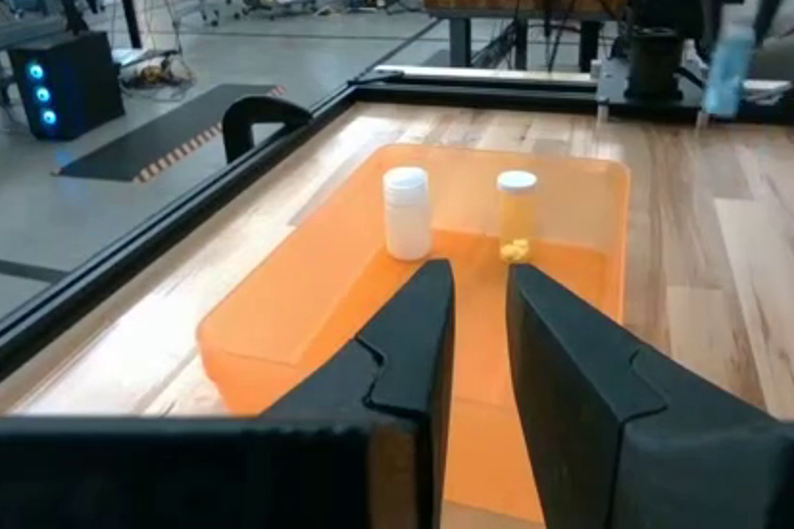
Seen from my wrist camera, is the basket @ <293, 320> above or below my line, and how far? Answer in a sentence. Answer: Seen from the wrist camera, the basket @ <293, 320> sits off the gripper axis vertically, at 0.144m down.
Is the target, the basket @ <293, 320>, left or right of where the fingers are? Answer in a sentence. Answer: The side of the gripper that the basket @ <293, 320> is on is the left.
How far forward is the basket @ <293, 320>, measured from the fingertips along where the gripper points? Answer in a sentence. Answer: Ignoring sideways offset, the basket @ <293, 320> is ahead of the fingertips along the gripper's axis by 0.223m.
